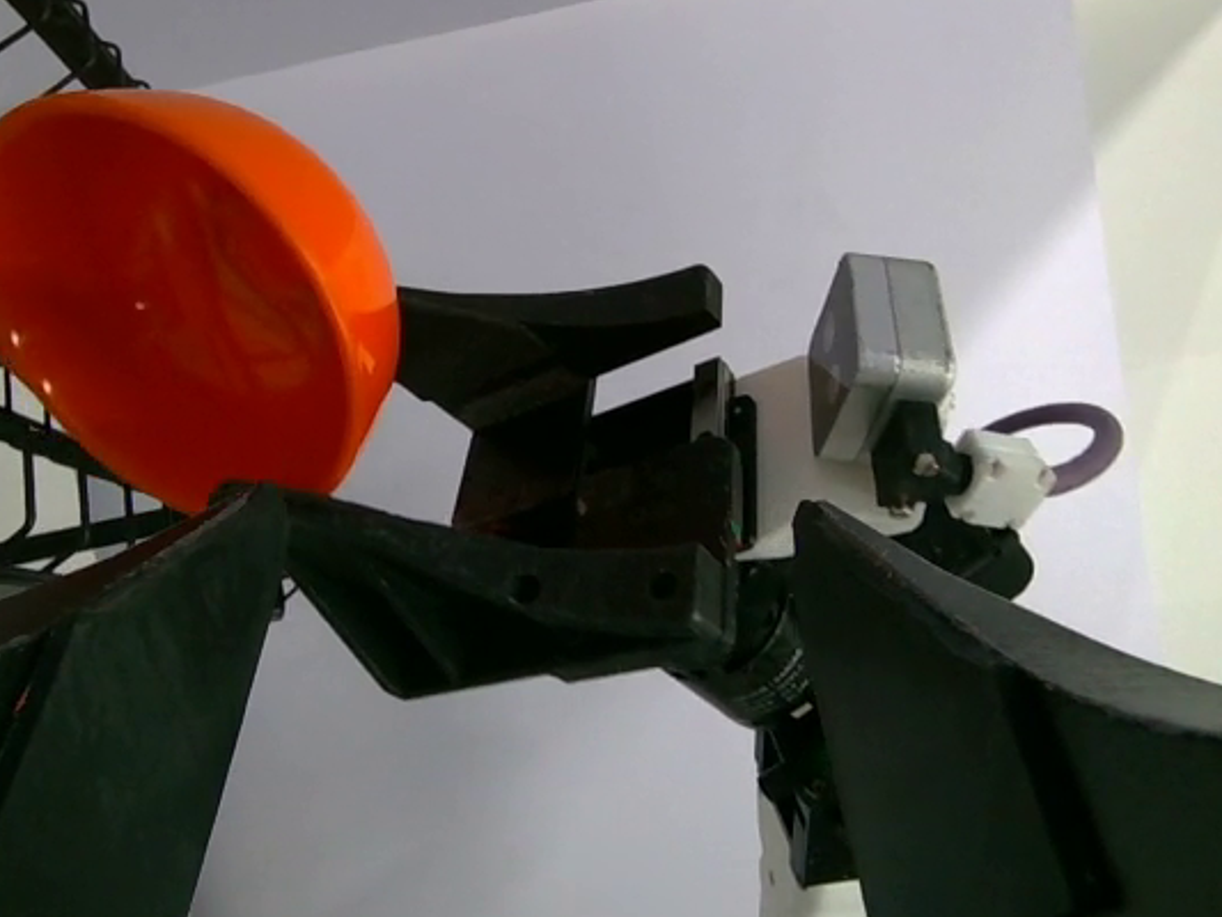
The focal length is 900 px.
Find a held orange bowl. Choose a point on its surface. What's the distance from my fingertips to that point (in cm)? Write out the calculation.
Where the fingertips would meet: at (536, 514), depth ≈ 14.9 cm
Held orange bowl: at (163, 322), depth ≈ 24.7 cm
Forward = object depth − fingertip depth = 24.7 − 14.9 = 9.8 cm
Right of the fingertips ≈ -10.7 cm
Down from the fingertips ≈ -4.1 cm
Straight-line distance = √(forward² + right² + down²) = √(9.8² + (-10.7)² + (-4.1)²) = 15.1 cm
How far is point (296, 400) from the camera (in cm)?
23.9
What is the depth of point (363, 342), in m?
0.200
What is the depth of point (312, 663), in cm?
74.7
